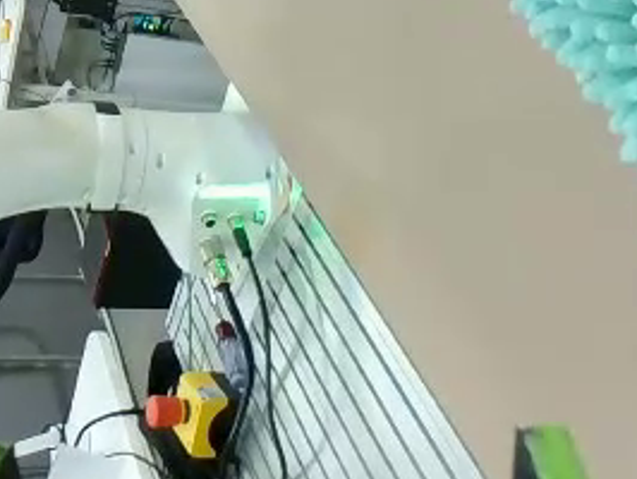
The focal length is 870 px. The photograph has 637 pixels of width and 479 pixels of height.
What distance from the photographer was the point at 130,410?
1.054 meters

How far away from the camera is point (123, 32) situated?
252.6 centimetres

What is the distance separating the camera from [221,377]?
1.009 meters

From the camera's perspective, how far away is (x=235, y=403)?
972 millimetres

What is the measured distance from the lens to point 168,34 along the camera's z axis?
259.1cm

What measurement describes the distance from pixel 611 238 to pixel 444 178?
123mm

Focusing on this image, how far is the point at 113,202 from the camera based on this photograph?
0.870 meters

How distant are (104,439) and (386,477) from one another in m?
0.479

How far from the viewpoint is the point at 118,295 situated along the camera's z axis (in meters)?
2.448

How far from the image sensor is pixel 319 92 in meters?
0.576

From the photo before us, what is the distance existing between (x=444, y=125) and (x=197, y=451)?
626mm

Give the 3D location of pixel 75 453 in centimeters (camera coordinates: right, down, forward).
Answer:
(-30.7, 27.6, 105.2)

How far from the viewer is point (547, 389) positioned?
0.384 m

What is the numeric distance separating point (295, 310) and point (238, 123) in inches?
8.23

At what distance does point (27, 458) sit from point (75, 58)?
171.6 centimetres

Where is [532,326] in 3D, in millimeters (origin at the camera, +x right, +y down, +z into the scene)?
(100, 41, 394)

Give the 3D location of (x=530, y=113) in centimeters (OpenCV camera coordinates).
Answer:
(10.1, -5.9, 40.1)
